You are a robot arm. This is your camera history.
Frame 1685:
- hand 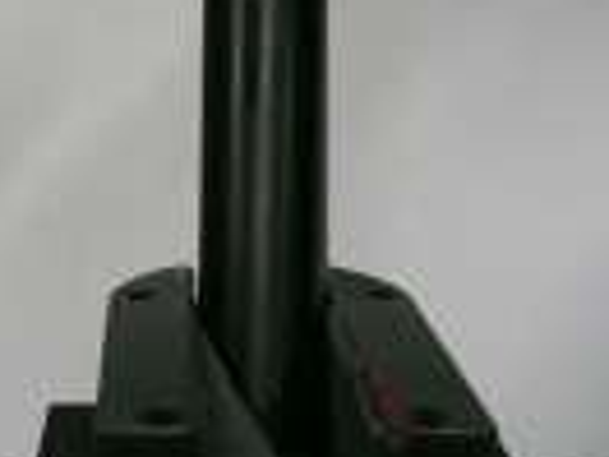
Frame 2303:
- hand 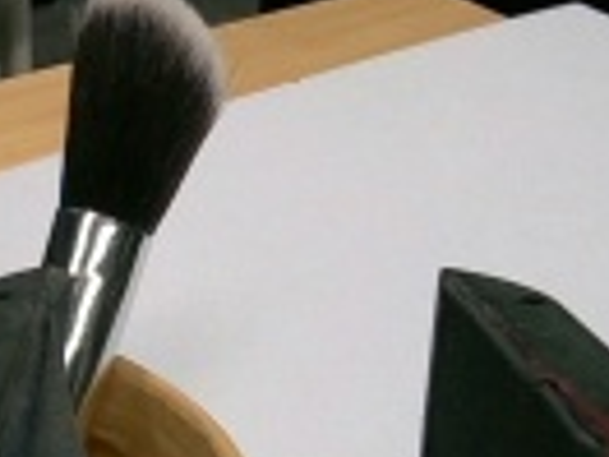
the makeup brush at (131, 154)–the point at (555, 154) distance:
295 millimetres.
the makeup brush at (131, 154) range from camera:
134 millimetres.
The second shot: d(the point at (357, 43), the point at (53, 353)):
434 millimetres.
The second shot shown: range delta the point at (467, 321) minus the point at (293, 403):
-165 millimetres.
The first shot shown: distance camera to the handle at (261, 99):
97 millimetres.
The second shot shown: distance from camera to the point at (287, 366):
277 millimetres.
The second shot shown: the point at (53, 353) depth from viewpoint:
104 millimetres.
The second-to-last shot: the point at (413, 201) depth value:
187 millimetres.
